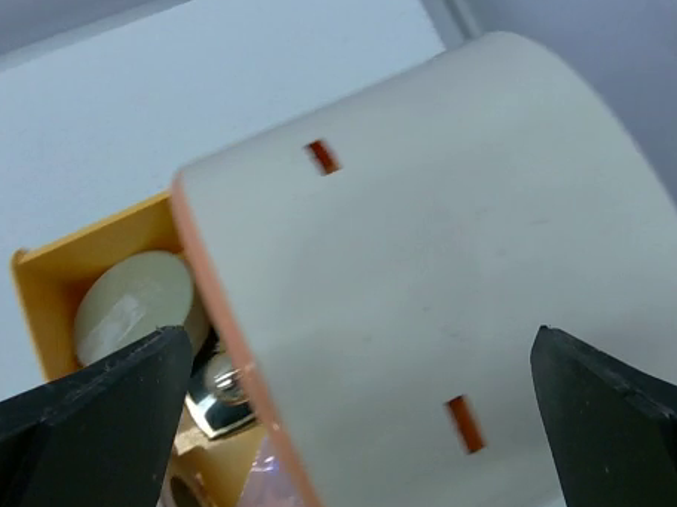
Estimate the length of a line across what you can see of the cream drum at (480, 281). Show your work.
Real span: about 16.9 cm
Edges: (251, 401), (662, 187)
Span in the image = sqrt((662 - 251)^2 + (401 - 187)^2) = 463 px
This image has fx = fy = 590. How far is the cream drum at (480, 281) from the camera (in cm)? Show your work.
Distance from the camera = focal length * real span / span in the image = 590 * 16.9 / 463 = 21.5 cm
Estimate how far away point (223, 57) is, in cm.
51.6
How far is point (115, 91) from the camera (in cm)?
51.2
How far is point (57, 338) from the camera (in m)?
0.30
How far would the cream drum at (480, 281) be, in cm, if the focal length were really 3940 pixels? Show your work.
Distance from the camera = focal length * real span / span in the image = 3940 * 16.9 / 463 = 143.8 cm
